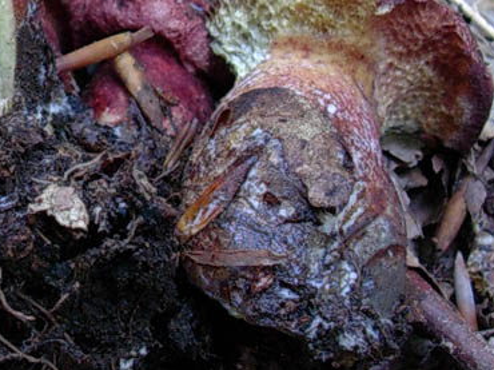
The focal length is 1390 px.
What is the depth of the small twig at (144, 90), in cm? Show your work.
Endpoints: (118, 55), (165, 129)
Actual size ~ 2.6 cm
Size in the image = sqrt((165 - 118)**2 + (129 - 55)**2) = 88 px
Distance = focal length * actual size / size in the image = 1390 * 2.6 / 88 = 41.1 cm
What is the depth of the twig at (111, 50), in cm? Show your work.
Endpoints: (56, 68), (153, 32)
Actual size ~ 3.0 cm
Size in the image = sqrt((153 - 56)**2 + (68 - 32)**2) = 103 px
Distance = focal length * actual size / size in the image = 1390 * 3.0 / 103 = 40.5 cm
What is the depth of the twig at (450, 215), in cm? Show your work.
Endpoints: (467, 178), (438, 251)
Actual size ~ 2.3 cm
Size in the image = sqrt((467 - 438)**2 + (251 - 178)**2) = 79 px
Distance = focal length * actual size / size in the image = 1390 * 2.3 / 79 = 40.5 cm
